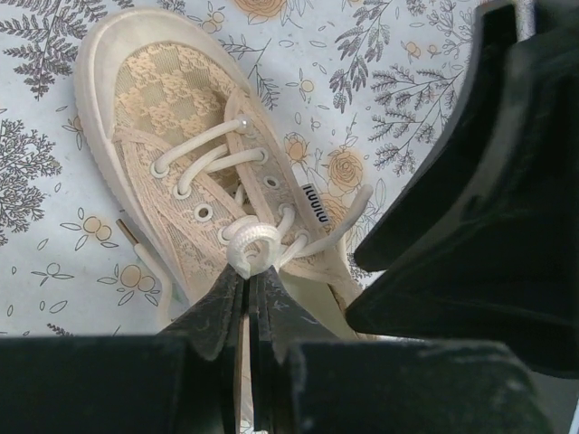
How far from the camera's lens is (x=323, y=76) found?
0.926ft

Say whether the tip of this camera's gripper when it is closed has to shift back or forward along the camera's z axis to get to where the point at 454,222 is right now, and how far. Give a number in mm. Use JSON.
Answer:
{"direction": "back", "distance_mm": 27}

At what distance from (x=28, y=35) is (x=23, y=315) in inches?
6.37

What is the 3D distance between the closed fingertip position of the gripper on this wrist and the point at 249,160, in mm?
62

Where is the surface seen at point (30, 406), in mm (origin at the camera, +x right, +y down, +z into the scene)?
(-20, 15, 28)

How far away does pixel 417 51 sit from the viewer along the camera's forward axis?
31.6 centimetres

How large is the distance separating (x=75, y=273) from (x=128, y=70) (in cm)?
11.4

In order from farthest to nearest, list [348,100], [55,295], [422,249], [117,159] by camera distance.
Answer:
[348,100] → [55,295] → [117,159] → [422,249]

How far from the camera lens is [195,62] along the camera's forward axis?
0.652 ft

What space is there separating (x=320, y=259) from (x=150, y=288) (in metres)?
0.105

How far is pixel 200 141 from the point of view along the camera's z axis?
0.596ft

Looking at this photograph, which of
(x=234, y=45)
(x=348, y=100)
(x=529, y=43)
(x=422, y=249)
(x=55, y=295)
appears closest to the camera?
(x=529, y=43)

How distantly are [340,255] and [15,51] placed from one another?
0.218m

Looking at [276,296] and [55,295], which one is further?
[55,295]

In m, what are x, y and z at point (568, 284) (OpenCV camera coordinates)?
(0.078, 0.019, 0.115)

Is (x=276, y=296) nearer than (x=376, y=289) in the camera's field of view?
Yes

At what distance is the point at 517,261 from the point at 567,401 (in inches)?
10.37

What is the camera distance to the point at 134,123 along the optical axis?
18.7 cm

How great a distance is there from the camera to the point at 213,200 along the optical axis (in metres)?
0.178

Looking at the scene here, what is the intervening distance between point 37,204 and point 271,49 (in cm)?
18.1

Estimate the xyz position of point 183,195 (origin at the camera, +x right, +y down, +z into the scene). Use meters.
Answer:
(-0.050, -0.010, 0.178)

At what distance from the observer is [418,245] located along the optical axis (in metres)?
0.137

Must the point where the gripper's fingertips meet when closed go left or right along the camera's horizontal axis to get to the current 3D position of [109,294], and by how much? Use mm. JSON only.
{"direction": "left", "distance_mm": 88}

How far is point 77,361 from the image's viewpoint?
0.100 feet

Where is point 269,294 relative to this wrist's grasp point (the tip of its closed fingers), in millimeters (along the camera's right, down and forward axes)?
(9, 1, -43)

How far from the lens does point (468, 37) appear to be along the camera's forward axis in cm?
33.6

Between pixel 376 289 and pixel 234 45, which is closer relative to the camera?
pixel 376 289
